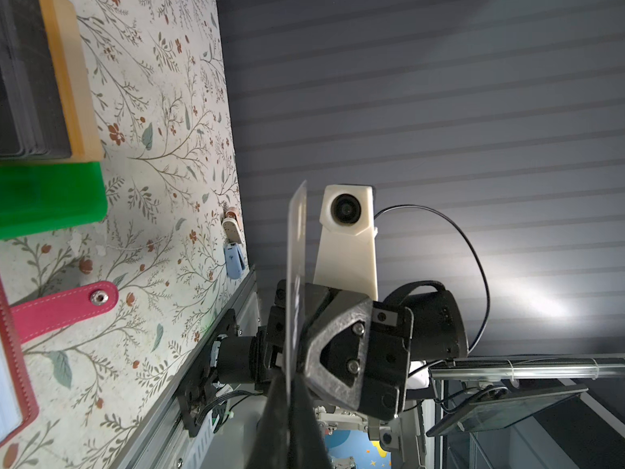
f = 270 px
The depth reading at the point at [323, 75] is 612 mm.
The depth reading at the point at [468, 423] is 691 mm.
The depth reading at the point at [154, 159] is 289 mm.
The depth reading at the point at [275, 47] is 604 mm.
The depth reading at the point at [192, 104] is 400 mm.
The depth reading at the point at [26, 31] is 118 mm.
